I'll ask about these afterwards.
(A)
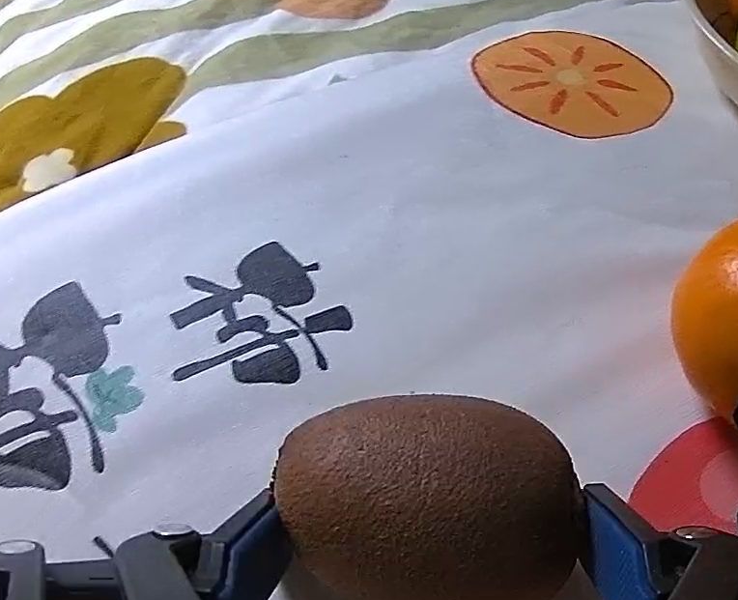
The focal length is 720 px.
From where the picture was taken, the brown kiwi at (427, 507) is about 123 mm away.
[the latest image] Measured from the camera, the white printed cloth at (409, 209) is 233 mm away.
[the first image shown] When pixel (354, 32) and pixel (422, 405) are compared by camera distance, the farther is pixel (354, 32).
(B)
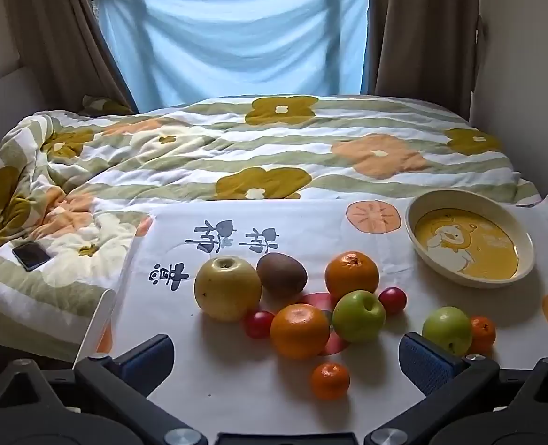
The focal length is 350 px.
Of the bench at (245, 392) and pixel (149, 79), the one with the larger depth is pixel (149, 79).
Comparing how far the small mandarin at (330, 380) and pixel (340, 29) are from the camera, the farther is pixel (340, 29).
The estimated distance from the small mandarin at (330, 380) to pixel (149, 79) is 1743 mm.
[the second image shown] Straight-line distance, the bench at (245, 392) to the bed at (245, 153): 865 mm.
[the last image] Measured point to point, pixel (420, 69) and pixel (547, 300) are 1389 mm apart.
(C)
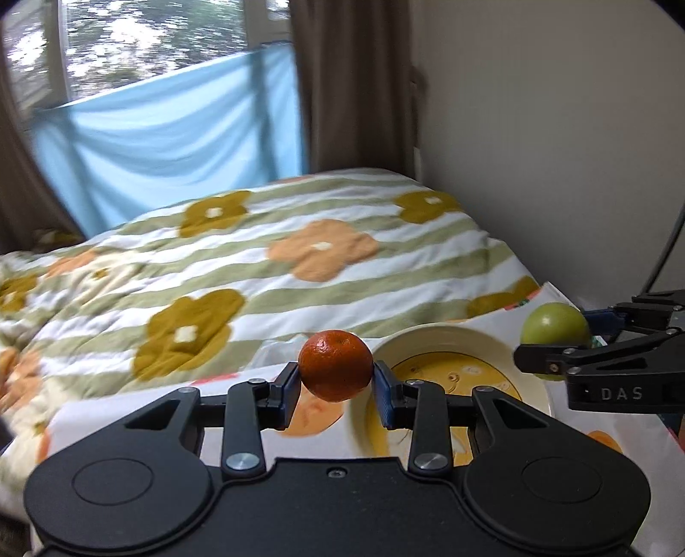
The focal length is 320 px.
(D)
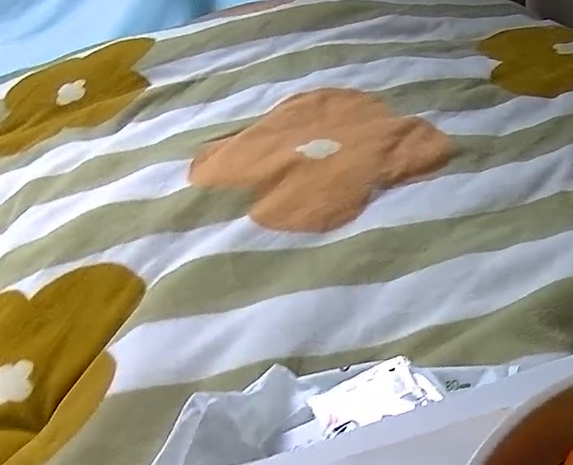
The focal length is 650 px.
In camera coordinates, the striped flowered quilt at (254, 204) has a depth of 678 mm.
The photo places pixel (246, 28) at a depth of 1011 mm.
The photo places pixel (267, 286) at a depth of 582 mm.
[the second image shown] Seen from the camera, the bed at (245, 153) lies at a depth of 1081 mm.
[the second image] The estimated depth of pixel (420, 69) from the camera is 1424 mm.
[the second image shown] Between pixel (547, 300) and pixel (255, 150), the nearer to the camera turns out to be pixel (547, 300).
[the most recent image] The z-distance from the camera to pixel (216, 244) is 634 mm.
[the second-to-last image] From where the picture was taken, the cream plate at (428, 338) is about 327 mm away.
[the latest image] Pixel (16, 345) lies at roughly 586 mm from the camera.
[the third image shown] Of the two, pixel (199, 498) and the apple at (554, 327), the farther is the apple at (554, 327).
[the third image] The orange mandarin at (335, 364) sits 134 mm from the camera.
